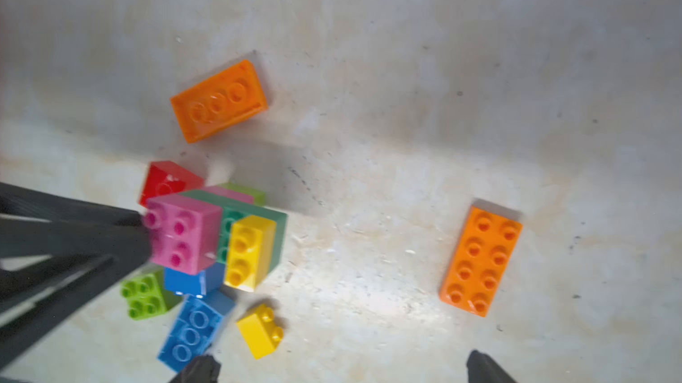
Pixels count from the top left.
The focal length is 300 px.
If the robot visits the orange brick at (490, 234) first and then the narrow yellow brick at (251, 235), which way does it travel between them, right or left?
left

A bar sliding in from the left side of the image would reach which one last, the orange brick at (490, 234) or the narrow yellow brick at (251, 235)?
the orange brick

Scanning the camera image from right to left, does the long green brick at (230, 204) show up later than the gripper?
yes

